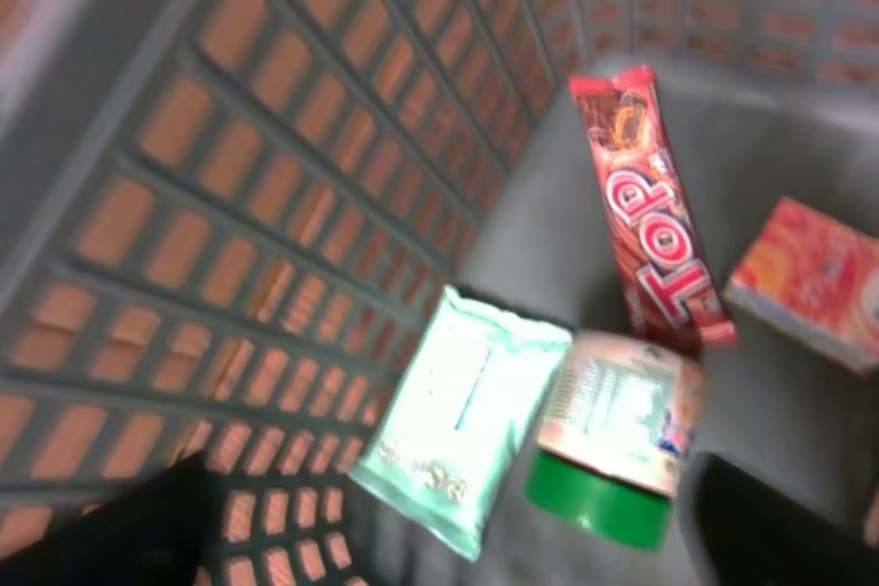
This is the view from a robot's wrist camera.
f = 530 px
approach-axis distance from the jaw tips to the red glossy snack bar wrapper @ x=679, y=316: 173 mm.
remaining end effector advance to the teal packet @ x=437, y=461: 152 mm.
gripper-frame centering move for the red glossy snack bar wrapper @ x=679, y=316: 121 mm right, 61 mm down.
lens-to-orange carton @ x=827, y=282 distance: 245 mm.
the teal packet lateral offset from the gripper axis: 7 mm left.
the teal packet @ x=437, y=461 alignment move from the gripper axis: 7 mm left, 141 mm down.
